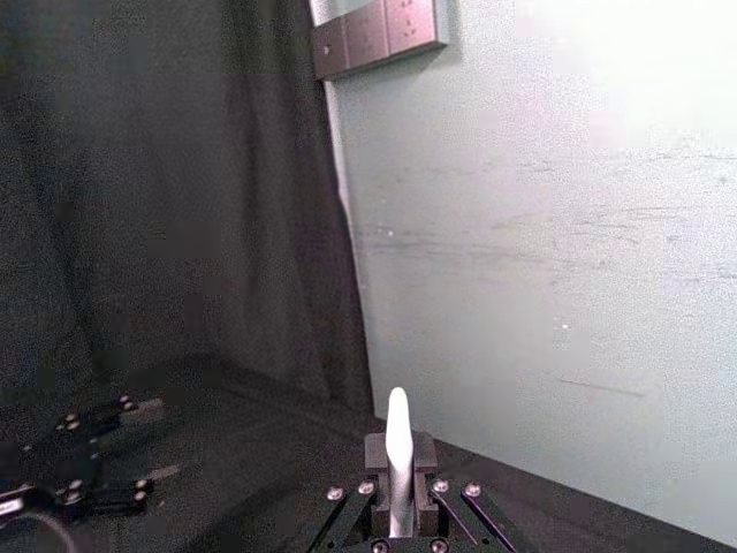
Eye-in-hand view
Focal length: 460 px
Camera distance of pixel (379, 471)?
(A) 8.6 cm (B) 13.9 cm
B

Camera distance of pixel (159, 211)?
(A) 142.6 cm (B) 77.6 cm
B

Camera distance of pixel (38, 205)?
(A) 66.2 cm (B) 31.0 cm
A

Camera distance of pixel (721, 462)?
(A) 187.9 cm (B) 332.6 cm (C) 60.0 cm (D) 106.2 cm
C

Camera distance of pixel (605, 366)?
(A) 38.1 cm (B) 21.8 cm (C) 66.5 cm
C

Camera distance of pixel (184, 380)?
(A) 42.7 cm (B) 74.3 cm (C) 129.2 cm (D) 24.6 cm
B

